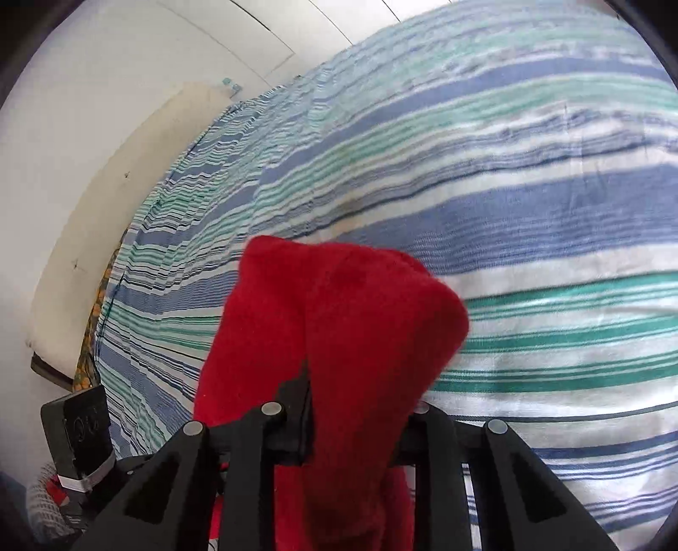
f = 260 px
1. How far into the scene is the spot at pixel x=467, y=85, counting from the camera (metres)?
0.199 m.
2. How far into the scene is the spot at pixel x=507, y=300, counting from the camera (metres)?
0.122 m.
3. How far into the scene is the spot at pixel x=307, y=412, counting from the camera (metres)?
0.081 m.
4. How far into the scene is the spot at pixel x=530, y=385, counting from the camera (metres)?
0.098 m.
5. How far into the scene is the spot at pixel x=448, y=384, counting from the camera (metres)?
0.128 m.
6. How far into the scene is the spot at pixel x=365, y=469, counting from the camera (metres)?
0.073 m.
